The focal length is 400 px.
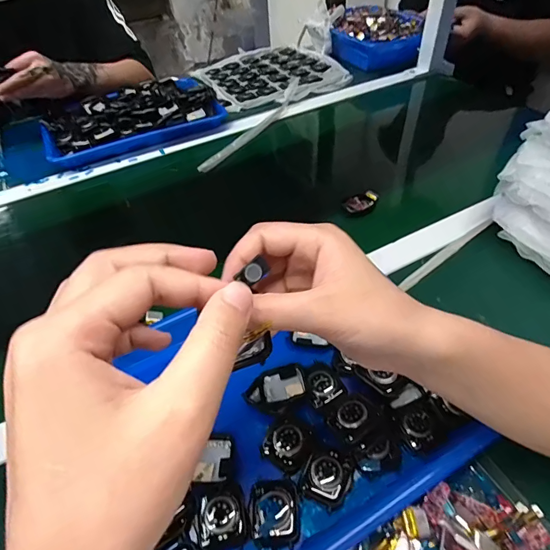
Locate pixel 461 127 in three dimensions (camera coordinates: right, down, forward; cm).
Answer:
(59.8, -47.4, 127.6)

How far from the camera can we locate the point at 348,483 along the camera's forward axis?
0.307m

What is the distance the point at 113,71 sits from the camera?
869mm

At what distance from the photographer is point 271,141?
206.6 centimetres

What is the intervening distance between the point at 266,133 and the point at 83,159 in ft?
4.781

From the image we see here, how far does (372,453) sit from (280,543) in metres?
0.096

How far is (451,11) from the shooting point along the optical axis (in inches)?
31.24

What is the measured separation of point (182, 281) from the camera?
15.0 centimetres

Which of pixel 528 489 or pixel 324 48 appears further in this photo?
pixel 324 48

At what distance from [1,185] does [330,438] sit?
2.311 feet

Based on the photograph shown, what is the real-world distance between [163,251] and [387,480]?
259 mm

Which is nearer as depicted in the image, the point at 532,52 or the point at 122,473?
the point at 122,473

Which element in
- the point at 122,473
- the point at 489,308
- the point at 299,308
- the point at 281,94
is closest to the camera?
the point at 122,473

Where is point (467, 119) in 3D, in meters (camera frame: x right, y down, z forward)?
(0.604, -0.489, 1.247)

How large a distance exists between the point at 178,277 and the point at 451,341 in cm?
15.9

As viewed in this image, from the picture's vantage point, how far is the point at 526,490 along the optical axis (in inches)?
12.17

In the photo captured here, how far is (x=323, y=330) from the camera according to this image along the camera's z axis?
20.5 cm

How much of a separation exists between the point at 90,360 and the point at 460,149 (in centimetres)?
144.9

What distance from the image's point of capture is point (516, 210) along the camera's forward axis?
1.551ft

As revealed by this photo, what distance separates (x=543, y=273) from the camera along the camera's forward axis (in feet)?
1.492

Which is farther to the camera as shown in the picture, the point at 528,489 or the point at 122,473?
the point at 528,489

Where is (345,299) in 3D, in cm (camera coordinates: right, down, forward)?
(3.7, 1.3, 20.7)

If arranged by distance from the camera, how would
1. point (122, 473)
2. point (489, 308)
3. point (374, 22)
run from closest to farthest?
point (122, 473) < point (489, 308) < point (374, 22)
